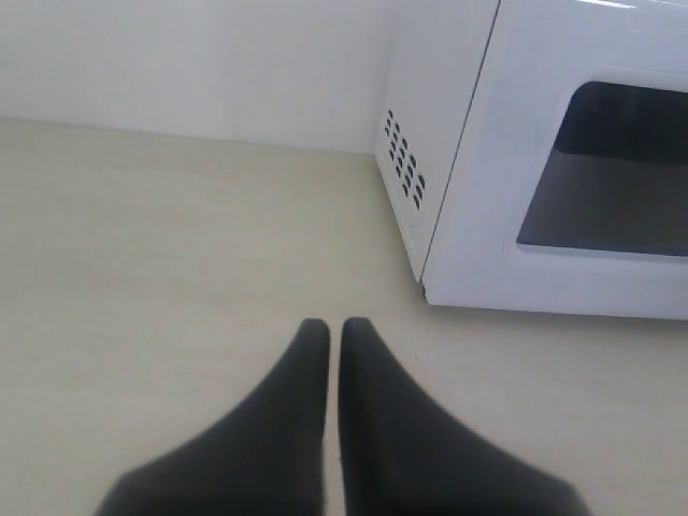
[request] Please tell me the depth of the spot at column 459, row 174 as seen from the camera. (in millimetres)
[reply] About 343 millimetres.
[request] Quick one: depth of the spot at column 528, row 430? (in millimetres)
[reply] Close to 330 millimetres.
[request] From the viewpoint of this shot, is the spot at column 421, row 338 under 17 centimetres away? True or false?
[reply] false
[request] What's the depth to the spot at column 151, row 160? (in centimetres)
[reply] The depth is 58.3 centimetres.
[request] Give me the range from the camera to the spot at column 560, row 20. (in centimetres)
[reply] Roughly 27.9 centimetres from the viewpoint.
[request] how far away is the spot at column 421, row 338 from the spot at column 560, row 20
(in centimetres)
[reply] Best guess: 22.7 centimetres.
